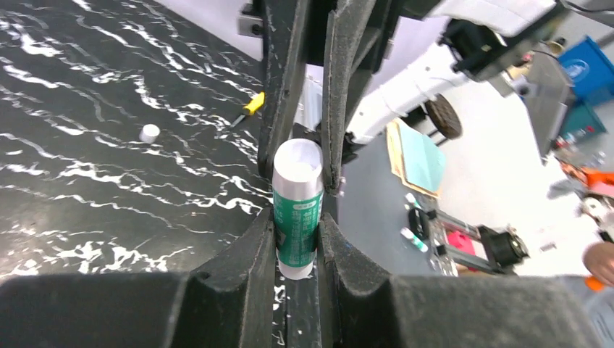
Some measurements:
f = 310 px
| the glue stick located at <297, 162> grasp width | 18 mm |
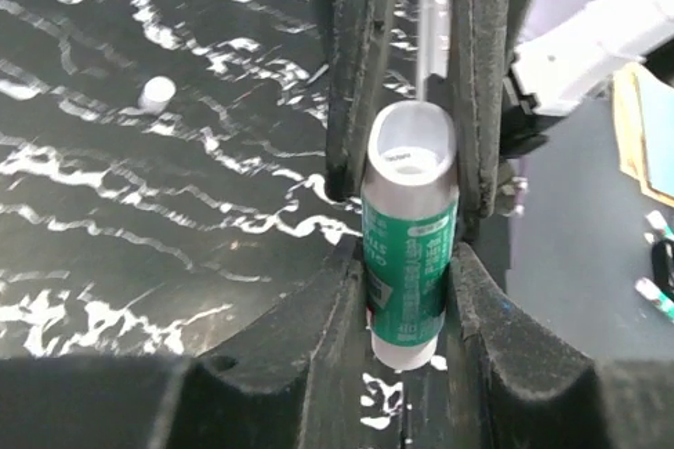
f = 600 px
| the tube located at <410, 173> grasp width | 18 mm |
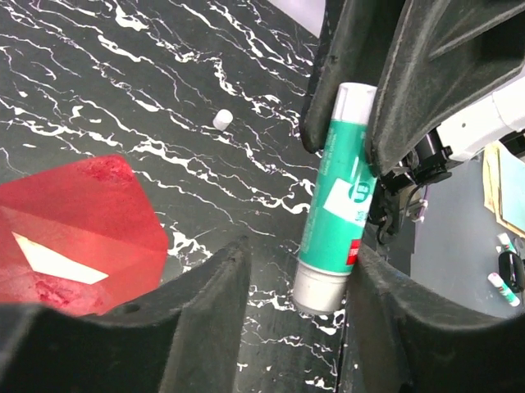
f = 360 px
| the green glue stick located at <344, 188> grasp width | 18 mm |
